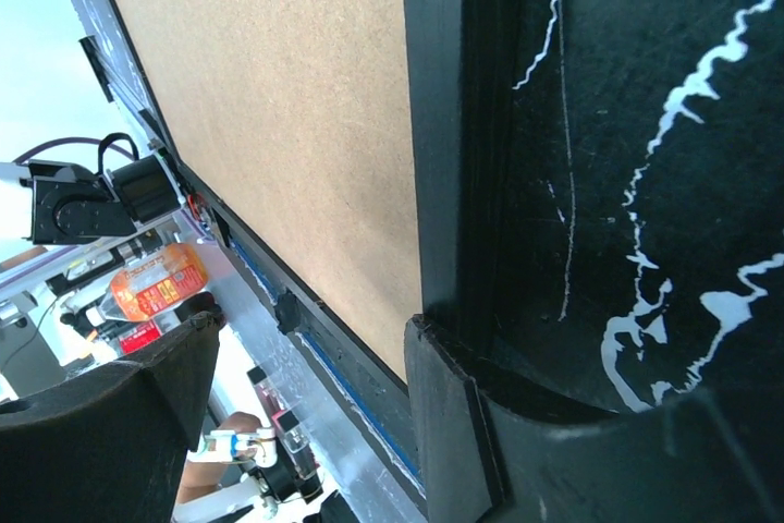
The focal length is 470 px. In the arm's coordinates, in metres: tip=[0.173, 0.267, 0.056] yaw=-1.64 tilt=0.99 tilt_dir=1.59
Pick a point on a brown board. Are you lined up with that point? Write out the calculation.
Brown board: pixel (279, 82)
Where the gripper would land if lowered vertically: (396, 270)
Error right in the picture ≈ -0.073 m
Error up in the picture ≈ 0.031 m
Picture right, in the arm's axes = (cos(yaw), sin(yaw)) = (cos(-1.64), sin(-1.64)) = (-0.069, -0.998)
Picture up, in the arm's axes = (-sin(yaw), cos(yaw)) = (0.998, -0.069)
Move = error right × picture right + error up × picture up = -0.073 × (-0.069, -0.998) + 0.031 × (0.998, -0.069) = (0.036, 0.071) m
Goal = tip + move = (0.173, 0.267) + (0.036, 0.071) = (0.209, 0.338) m
Distance to move = √(0.036² + 0.071²) = 0.080 m
Lined up (within 0.02 m)? 0.080 ≥ 0.02, so no
